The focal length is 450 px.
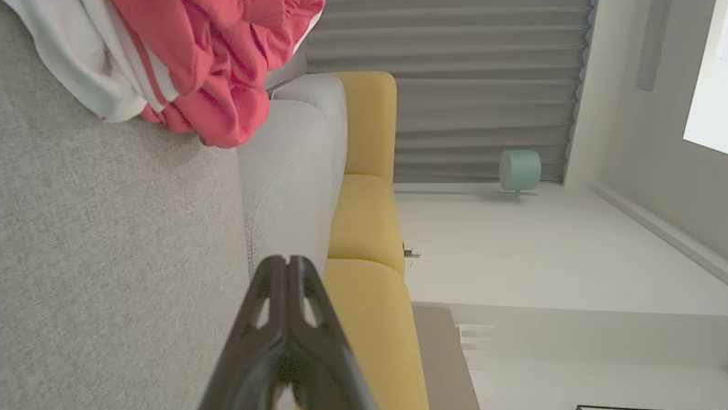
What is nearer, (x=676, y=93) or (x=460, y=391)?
(x=460, y=391)

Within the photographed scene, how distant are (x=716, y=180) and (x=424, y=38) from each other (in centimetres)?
203.5

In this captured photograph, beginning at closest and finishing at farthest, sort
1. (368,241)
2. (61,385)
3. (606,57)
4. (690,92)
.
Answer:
(61,385), (368,241), (690,92), (606,57)

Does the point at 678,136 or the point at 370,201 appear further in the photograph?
the point at 678,136

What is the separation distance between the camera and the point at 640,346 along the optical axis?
214.1 centimetres

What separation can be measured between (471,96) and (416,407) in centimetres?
304.4

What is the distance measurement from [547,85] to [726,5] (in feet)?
3.918

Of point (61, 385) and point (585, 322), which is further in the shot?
point (585, 322)

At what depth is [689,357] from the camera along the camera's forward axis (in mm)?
2158

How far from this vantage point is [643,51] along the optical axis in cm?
345.5

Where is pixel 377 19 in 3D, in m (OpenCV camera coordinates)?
(0.086, -1.392, 3.537)

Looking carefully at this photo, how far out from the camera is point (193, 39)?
14.8 cm

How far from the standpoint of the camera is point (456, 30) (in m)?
3.582

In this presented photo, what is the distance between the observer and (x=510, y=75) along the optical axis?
370.4cm

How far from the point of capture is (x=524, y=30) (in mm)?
3594

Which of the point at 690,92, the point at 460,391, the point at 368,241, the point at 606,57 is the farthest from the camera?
the point at 606,57

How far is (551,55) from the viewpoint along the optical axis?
12.009 ft

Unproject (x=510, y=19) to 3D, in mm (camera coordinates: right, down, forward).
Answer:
(1044, -1343, 3564)

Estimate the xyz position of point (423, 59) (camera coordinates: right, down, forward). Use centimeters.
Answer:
(43.5, -111.2, 364.5)

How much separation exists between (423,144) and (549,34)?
3.843 feet

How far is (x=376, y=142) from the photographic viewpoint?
2928mm

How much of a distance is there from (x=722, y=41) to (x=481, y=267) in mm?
1786

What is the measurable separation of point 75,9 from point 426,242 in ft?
8.778
